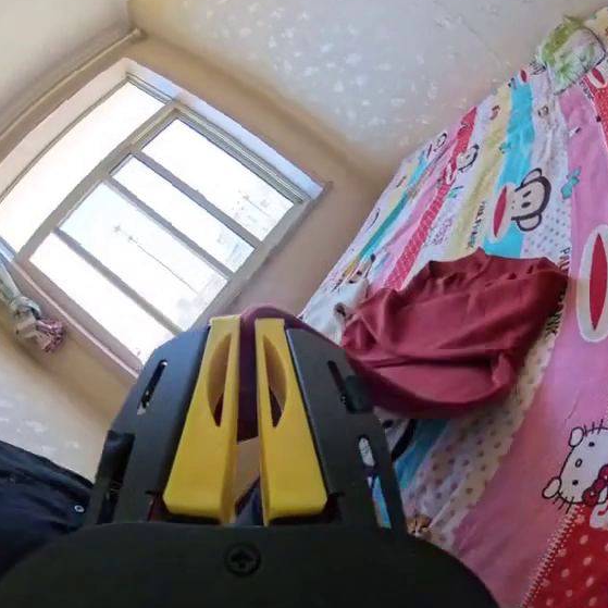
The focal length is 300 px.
If you measured from the camera, would the surface at (355, 268) or the surface at (295, 284) be closer? Reply in plain English. Answer: Of the surface at (355, 268) and the surface at (295, 284), the shallower in depth is the surface at (355, 268).
If you measured from the camera, would the surface at (62, 194) or the surface at (329, 53) be closer? Reply in plain English. Answer: Of the surface at (62, 194) and the surface at (329, 53), the shallower in depth is the surface at (329, 53).
What's the distance from my viewpoint to the surface at (30, 132) (meters)? Reply in plain English. Answer: The surface at (30, 132) has a depth from the camera of 1.21 metres.
